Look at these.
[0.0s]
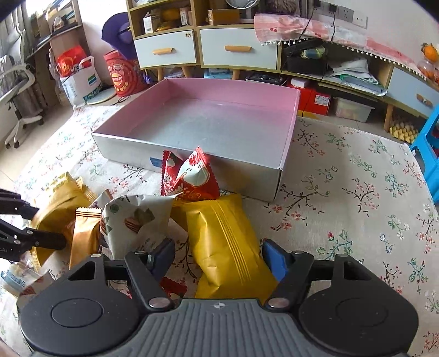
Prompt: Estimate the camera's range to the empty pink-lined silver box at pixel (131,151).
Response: Roughly 223 mm

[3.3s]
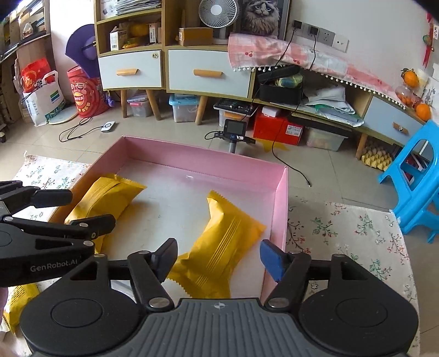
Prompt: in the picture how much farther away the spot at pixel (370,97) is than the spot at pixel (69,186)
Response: Roughly 375 mm

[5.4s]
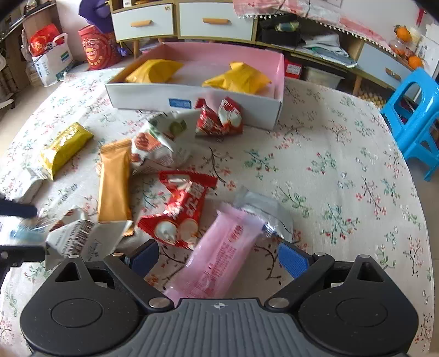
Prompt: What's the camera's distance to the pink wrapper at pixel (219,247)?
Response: Roughly 140 mm

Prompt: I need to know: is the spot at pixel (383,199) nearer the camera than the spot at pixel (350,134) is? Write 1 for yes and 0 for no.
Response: 1

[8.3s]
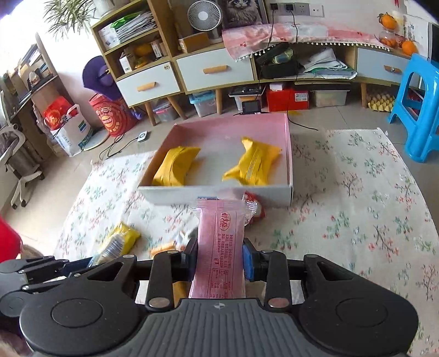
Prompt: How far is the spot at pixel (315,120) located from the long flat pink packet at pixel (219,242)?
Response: Roughly 1008 mm

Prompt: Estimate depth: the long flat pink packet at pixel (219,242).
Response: Roughly 124 mm

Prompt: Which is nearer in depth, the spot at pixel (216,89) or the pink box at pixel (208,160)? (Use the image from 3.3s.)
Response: The pink box at pixel (208,160)

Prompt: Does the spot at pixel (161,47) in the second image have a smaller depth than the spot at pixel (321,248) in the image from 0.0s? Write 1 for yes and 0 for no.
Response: 0

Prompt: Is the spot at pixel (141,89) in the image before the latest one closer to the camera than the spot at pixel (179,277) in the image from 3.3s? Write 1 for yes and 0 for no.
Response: 0

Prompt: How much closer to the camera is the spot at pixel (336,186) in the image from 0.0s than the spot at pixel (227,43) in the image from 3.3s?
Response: 501 mm

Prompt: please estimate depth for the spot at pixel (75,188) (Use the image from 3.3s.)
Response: Roughly 208 mm

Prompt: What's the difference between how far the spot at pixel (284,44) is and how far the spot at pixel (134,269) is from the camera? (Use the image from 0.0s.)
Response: Roughly 600 mm

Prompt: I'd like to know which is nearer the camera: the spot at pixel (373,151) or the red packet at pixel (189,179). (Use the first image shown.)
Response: The red packet at pixel (189,179)

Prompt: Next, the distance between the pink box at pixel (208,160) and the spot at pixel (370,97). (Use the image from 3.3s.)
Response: Roughly 856 mm

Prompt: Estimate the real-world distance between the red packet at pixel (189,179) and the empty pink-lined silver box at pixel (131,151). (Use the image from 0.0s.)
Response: Roughly 107 mm

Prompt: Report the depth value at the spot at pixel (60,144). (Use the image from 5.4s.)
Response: Roughly 208 mm

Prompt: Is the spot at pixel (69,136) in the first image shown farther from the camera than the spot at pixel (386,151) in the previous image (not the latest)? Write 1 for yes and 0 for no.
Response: 1

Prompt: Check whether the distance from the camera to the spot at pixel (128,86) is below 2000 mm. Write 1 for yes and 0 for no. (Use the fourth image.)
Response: 1

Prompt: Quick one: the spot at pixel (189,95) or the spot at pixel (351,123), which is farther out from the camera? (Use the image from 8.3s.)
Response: The spot at pixel (189,95)

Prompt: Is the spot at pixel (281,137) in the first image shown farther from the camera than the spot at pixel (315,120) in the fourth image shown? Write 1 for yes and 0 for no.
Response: 0

